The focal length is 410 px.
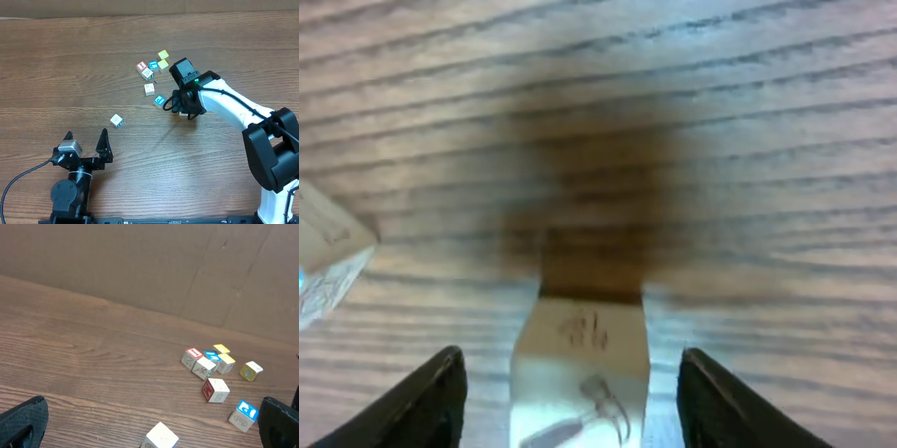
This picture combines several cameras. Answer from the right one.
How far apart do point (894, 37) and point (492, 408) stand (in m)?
0.14

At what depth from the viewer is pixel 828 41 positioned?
9.5 cm

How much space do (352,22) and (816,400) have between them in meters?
0.16

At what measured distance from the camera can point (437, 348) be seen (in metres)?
0.12

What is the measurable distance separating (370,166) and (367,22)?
0.04 meters

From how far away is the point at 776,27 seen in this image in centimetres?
9.5

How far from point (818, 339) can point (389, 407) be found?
107 mm

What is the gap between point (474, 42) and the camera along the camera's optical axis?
0.325ft

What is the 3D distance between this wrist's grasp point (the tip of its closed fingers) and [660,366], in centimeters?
3.5

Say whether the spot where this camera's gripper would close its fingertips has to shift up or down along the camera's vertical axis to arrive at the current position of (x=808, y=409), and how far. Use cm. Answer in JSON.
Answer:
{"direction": "down", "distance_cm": 1.9}

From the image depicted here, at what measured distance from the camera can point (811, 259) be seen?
10.8 centimetres

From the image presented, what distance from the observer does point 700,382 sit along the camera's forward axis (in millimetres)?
81

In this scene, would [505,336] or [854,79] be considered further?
[505,336]

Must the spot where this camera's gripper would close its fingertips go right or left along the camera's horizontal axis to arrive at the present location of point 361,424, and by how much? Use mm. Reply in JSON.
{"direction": "left", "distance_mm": 28}

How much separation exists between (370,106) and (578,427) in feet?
0.32

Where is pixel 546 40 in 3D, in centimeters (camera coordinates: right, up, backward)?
(-1.3, 4.5, -9.8)

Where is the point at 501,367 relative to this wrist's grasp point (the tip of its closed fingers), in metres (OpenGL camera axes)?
(-0.023, -0.010, -0.027)

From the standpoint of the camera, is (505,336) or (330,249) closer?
(330,249)

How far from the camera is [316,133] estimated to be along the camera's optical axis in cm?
10.7

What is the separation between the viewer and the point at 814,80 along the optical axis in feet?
0.32

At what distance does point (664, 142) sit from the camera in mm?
103

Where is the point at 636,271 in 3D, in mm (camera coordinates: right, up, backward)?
(10, -13, -112)

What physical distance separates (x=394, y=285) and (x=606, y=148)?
0.07m

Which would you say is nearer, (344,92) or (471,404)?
(344,92)

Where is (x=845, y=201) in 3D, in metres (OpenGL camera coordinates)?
(0.061, 0.005, -0.104)
